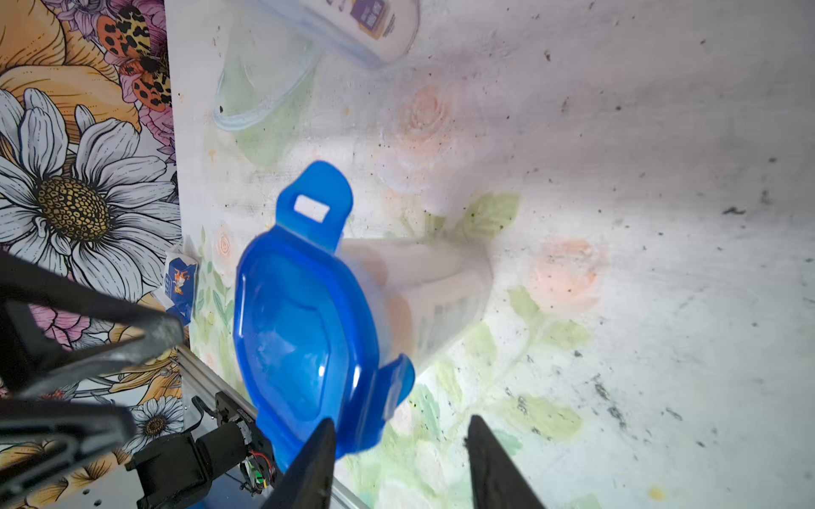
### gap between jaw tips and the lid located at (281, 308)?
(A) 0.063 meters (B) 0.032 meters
A

